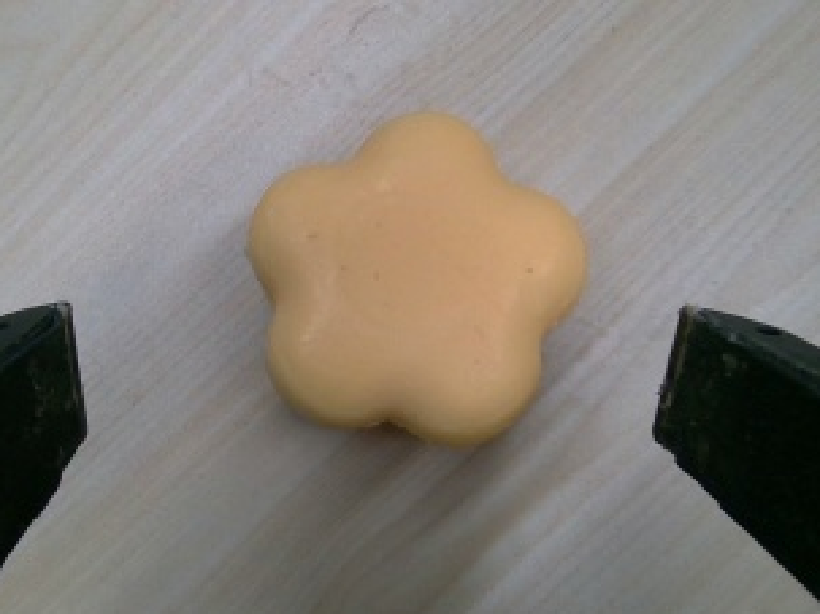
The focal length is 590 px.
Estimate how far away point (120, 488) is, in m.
0.134
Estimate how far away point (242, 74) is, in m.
0.146
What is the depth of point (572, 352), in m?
0.134
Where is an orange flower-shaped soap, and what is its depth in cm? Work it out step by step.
Location: (420, 258)
Opposite edges: (339, 427), (472, 131)
Span in pixels = sqrt((472 - 339)^2 + (427 - 131)^2) = 325 px
True span ≈ 6.0 cm
Distance = focal length * true span / span in pixels = 590 * 6.0 / 325 = 10.9 cm
